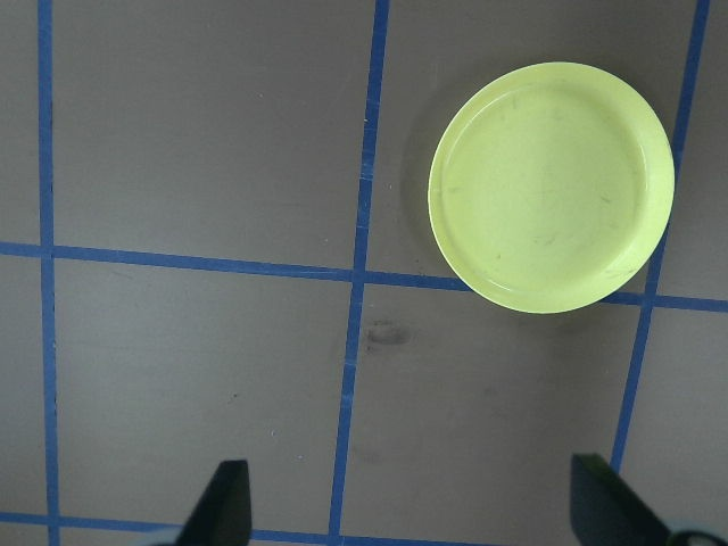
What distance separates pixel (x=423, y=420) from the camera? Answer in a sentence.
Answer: Pixel (x=423, y=420) lies at roughly 17.5 in from the camera.
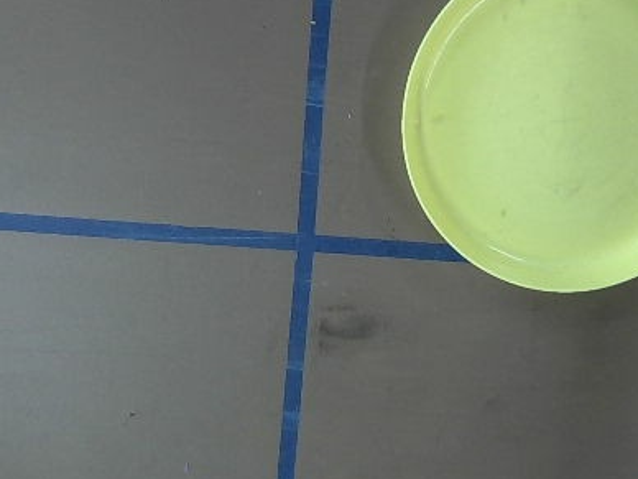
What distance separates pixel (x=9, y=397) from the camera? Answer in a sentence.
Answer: Pixel (x=9, y=397) lies at roughly 17.5 in from the camera.
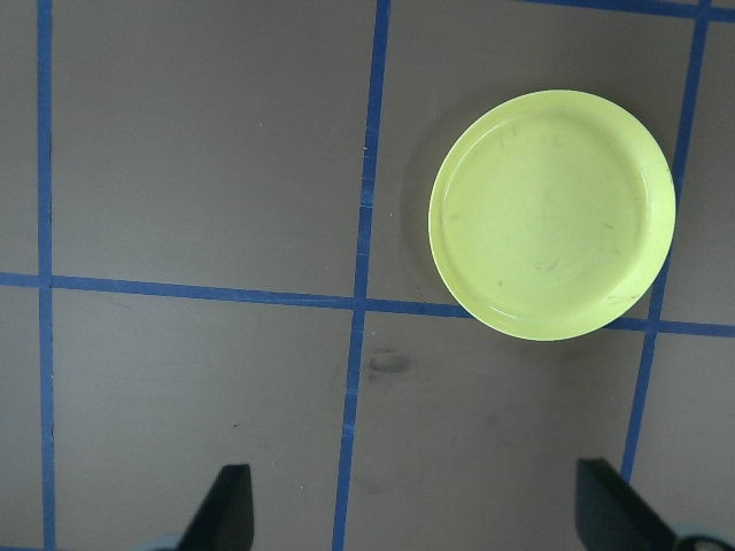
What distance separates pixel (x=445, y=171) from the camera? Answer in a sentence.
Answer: Pixel (x=445, y=171) lies at roughly 15.5 in from the camera.
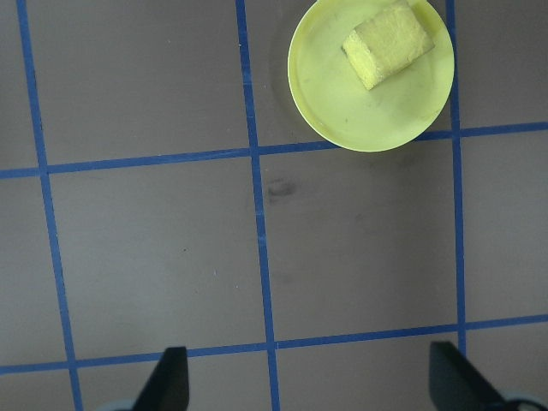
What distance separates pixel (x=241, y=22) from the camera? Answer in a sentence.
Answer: Pixel (x=241, y=22) lies at roughly 17.5 in from the camera.
